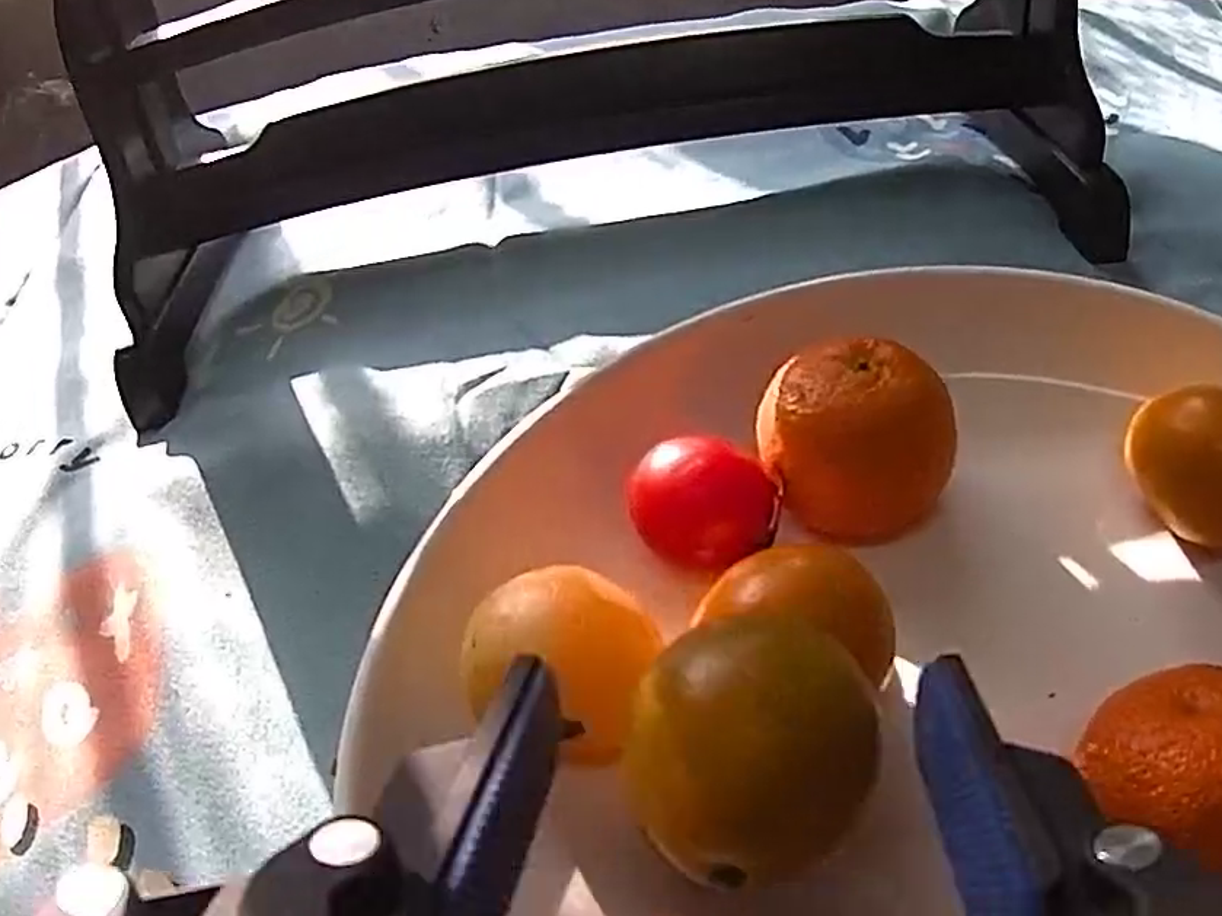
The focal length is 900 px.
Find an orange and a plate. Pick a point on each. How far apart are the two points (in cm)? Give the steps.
Orange: at (750, 746), depth ~ 11.6 cm
Plate: at (1039, 351), depth ~ 22.7 cm
Offset in the image plane ~ 10.2 cm
Depth offset = 22.7 - 11.6 = 11.1 cm
Total distance = sqrt(offset in the image plane**2 + depth offset**2) = sqrt(10.2**2 + 11.1**2) = 15.1 cm
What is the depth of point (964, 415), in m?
0.224
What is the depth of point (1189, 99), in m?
0.378
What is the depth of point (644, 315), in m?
0.272
